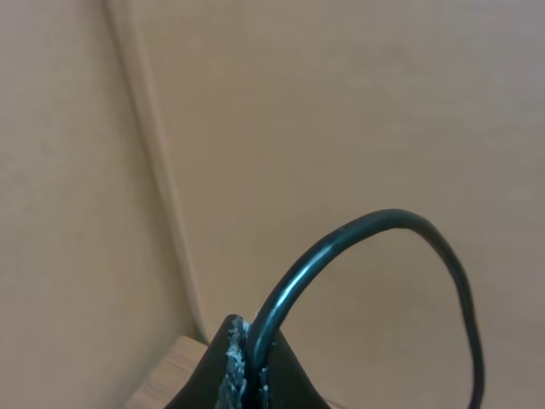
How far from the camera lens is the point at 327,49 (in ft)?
0.94

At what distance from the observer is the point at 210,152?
1.310 ft

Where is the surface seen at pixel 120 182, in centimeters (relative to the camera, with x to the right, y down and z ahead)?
(-19.6, -2.9, 46.7)

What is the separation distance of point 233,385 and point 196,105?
346 millimetres

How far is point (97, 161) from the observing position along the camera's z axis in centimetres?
43.1

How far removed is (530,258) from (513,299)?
0.04m

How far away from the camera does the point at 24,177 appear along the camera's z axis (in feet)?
1.19

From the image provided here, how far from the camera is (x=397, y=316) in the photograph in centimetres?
37.9

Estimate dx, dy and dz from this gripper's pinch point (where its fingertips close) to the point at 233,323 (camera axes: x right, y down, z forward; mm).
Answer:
(-4, -6, -8)

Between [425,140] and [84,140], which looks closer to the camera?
[425,140]

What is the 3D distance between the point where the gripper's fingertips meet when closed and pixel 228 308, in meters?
0.46

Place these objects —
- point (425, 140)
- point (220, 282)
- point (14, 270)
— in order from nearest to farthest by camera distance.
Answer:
point (425, 140) < point (14, 270) < point (220, 282)

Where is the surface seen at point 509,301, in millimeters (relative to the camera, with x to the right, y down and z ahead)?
(196, 80, 311)

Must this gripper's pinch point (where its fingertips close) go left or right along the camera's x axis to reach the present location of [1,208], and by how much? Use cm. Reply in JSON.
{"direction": "left", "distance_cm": 26.2}

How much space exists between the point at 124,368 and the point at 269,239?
32.0 centimetres

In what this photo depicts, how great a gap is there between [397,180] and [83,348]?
1.422 ft

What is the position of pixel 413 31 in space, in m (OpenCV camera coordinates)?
(0.095, -0.116, 0.251)

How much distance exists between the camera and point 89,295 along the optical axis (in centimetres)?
45.7

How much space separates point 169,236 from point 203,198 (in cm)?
12.6

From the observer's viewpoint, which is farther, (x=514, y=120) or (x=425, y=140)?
(x=425, y=140)

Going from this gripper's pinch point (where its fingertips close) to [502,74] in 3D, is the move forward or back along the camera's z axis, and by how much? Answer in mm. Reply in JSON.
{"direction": "forward", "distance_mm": 144}

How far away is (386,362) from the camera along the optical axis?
420 millimetres

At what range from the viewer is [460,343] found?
0.36 m

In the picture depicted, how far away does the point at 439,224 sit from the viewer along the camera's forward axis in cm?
30.9

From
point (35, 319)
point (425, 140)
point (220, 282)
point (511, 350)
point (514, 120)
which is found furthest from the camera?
point (220, 282)

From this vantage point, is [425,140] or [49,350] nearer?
[425,140]

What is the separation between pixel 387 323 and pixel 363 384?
12.2 cm
